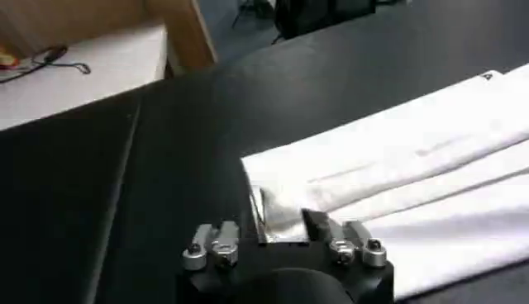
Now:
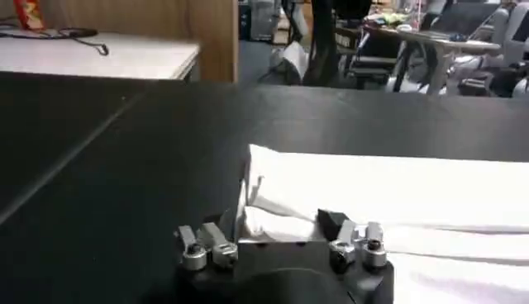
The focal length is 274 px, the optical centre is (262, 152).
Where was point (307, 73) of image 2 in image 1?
[277, 5]
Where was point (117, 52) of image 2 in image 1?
[96, 65]
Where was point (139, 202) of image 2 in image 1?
[184, 202]
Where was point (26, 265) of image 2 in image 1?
[137, 266]
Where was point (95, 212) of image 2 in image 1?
[159, 220]
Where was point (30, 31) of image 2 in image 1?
[9, 70]
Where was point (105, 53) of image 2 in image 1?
[87, 71]
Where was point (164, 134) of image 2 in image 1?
[176, 139]
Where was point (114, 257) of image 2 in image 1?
[186, 244]
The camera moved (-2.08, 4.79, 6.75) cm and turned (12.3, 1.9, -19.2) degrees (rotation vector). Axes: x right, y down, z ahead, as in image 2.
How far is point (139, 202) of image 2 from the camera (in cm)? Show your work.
Same point in image 1: (184, 202)
Lens distortion: small
Without the rotation = (184, 202) rotated by (-12.3, -1.9, 19.2) degrees = (147, 233)
Shift in y = 233 - 202 = 31 px
Pixels from centre = 233 - 152 = 81 px
Depth = (focal length * move down - pixels from centre * move ahead) / shift = (274 * 4.79 - 81 * 6.75) / 31 = (1312.46 - 546.75) / 31 = 765.71 / 31 = 24.7 cm
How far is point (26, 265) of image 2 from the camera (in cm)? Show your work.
Same point in image 1: (137, 266)
Lens distortion: small
Without the rotation = (137, 266) rotated by (-12.3, -1.9, 19.2) degrees = (67, 287)
Shift in x = 67 - 26 = 41 px
Pixels from centre = 67 - 262 = -195 px
Depth = (focal length * move right - pixels from centre * move ahead) / shift = (274 * (-2.08) - (-195) * 6.75) / 41 = (-569.92 - (-1316.25)) / 41 = 746.33 / 41 = 18.2 cm
